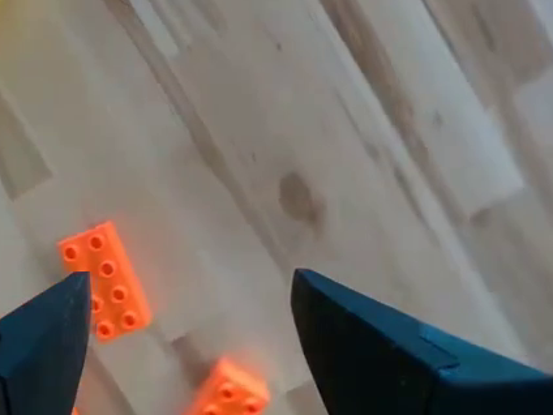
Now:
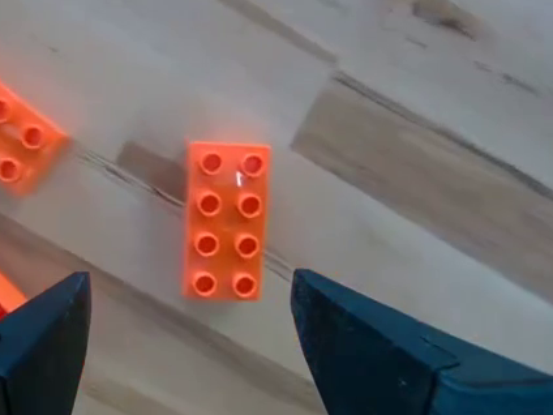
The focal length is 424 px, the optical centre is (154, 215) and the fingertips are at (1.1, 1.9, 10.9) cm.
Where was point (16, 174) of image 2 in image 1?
[108, 335]
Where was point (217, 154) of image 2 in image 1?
[230, 391]
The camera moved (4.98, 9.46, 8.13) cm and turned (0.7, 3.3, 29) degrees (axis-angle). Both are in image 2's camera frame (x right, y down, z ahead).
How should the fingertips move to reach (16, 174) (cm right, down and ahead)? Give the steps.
In image 1: (108, 335)
Lens distortion: small
Without the rotation = (108, 335) rotated by (-0.7, -3.3, -29) degrees = (150, 354)
Disparity in y = 354 - 174 = 180 px
Pixels from centre = 354 - 215 = 139 px
Depth = (focal length * move down - pixels from centre * move ahead) / disparity = (424 * 9.46 - 139 * 8.13) / 180 = (4011.04 - 1130.07) / 180 = 2880.97 / 180 = 16.0 cm
Right of the camera = (x - centre x) * depth / focal length = (16 - 154) * 16.0 / 424 = -5.2 cm
Down from the camera = (y - centre y) * depth / focal length = (174 - 215) * 16.0 / 424 = -1.5 cm
From the fingertips = (right, down, depth) - fingertips = (-5.2, -1.5, 16.0) - (1.1, 1.9, 10.9) = (-6.3, -3.4, 5.1) cm
Would the fingertips close on that exact spot? no
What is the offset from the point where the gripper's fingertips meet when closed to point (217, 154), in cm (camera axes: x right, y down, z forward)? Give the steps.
In image 1: (230, 391)
Lens distortion: small
Without the rotation = (230, 391) rotated by (-0.7, -3.3, -29) degrees = (282, 342)
Disparity in y = 342 - 154 = 188 px
Pixels from centre = 342 - 215 = 127 px
Depth = (focal length * move down - pixels from centre * move ahead) / disparity = (424 * 9.46 - 127 * 8.13) / 188 = (4011.04 - 1032.51) / 188 = 2978.53 / 188 = 15.8 cm
Right of the camera = (x - centre x) * depth / focal length = (217 - 154) * 15.8 / 424 = 2.3 cm
Down from the camera = (y - centre y) * depth / focal length = (154 - 215) * 15.8 / 424 = -2.3 cm
From the fingertips = (right, down, depth) - fingertips = (2.3, -2.3, 15.8) - (1.1, 1.9, 10.9) = (1.2, -4.2, 4.9) cm
Would the fingertips close on that exact spot? no
